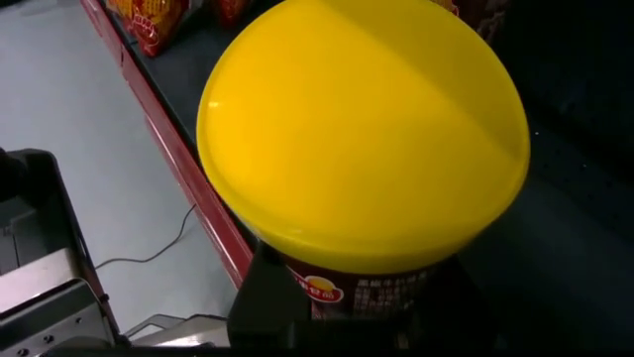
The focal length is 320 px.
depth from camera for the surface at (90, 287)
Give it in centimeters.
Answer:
~41 cm
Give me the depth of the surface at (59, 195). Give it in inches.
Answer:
~19 in
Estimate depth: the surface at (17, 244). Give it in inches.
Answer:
~16 in
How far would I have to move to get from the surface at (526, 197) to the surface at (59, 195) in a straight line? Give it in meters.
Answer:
~0.61 m
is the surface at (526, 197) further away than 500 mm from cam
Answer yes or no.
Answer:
no
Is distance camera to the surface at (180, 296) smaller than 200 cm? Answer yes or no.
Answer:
yes
